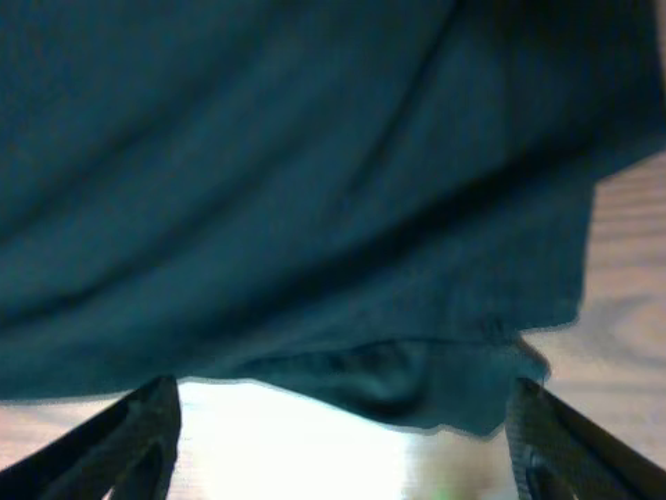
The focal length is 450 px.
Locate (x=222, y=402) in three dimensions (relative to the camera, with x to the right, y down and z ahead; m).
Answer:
(-0.063, 0.087, 0.259)

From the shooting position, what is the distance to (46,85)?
19.7 centimetres

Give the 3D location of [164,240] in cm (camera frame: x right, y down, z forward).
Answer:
(-8.2, -0.4, 22.1)

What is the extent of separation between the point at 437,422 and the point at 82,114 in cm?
23.4

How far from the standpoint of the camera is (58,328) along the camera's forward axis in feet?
0.807

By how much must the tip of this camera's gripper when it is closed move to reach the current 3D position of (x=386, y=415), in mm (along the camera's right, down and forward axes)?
(28, 57, 154)

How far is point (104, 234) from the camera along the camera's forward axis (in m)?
0.223

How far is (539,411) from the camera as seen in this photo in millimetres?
79

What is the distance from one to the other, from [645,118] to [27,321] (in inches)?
12.36

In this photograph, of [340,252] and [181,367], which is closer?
[340,252]

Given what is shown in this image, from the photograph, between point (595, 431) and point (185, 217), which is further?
point (185, 217)

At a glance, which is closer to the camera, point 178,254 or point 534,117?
point 534,117

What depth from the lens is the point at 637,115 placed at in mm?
178

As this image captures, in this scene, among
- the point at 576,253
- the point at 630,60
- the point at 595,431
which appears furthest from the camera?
the point at 576,253

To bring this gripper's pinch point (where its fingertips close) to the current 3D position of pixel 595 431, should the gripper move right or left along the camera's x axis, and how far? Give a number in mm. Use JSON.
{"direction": "right", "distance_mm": 39}

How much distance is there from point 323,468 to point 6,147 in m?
0.240

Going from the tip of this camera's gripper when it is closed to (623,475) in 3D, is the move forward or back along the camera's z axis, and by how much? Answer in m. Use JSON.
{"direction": "back", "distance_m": 0.037}

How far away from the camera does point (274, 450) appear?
0.271m

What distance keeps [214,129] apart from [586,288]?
186 millimetres

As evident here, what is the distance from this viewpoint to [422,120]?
187mm

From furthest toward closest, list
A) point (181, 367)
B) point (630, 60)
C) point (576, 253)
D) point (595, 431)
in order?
point (181, 367)
point (576, 253)
point (630, 60)
point (595, 431)

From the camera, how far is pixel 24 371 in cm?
26.1

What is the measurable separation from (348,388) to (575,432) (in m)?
0.183

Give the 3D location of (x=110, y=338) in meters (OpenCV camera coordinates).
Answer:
(-0.120, 0.048, 0.246)

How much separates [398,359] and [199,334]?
106mm

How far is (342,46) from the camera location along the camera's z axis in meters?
0.178

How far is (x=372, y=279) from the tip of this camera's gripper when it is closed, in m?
0.124
